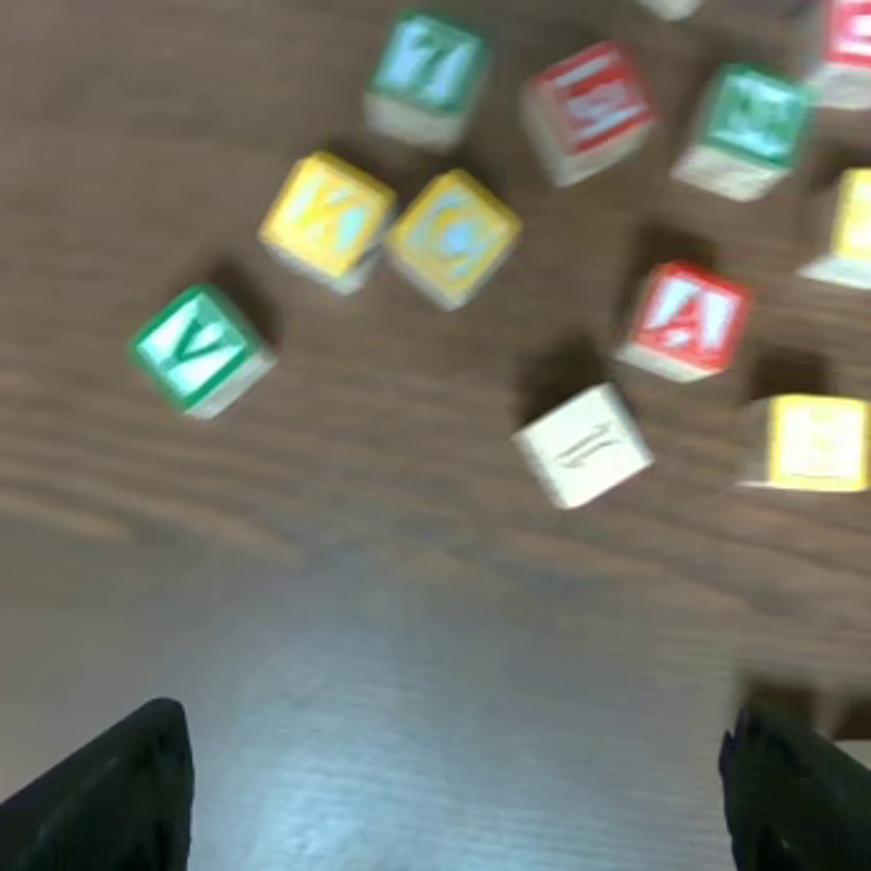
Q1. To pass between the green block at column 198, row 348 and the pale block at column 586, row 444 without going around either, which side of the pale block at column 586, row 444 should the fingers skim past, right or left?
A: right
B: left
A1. B

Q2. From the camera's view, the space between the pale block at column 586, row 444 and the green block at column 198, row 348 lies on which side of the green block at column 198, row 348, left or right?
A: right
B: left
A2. A

